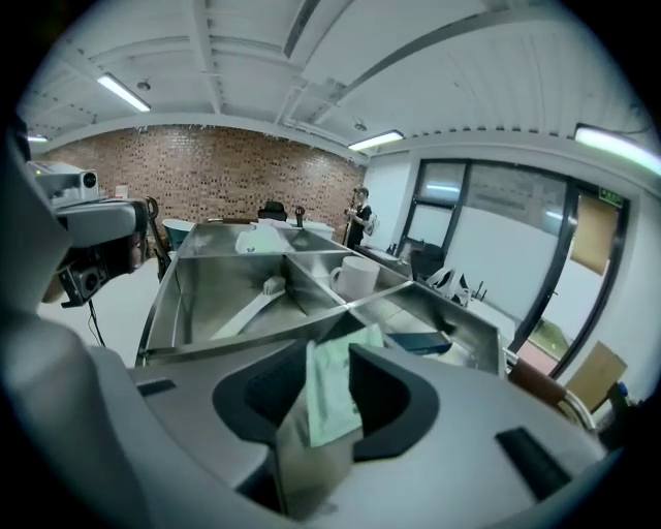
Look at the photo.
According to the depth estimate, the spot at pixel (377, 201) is 3.14m from the camera.
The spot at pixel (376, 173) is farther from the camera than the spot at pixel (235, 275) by 2.82m.
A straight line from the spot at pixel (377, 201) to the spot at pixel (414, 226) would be 0.94m long.
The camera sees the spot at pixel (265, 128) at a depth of 2.15m.
